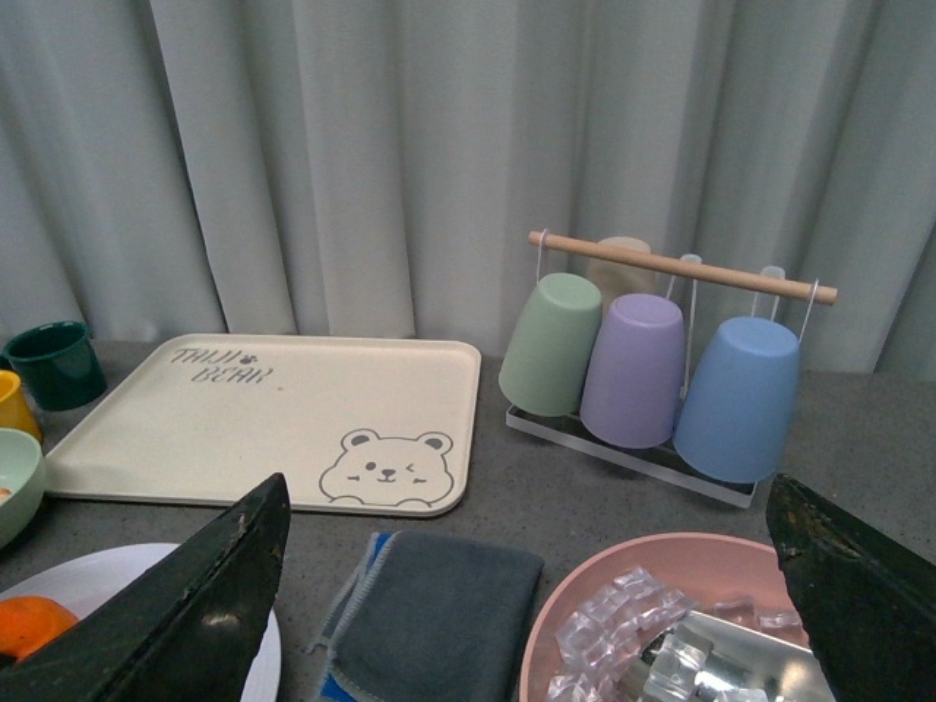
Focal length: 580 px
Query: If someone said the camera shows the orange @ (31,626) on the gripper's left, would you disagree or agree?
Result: Agree.
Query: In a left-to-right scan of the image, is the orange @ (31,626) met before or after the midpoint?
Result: Before.
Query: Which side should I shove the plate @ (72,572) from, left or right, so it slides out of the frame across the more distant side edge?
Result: Left.
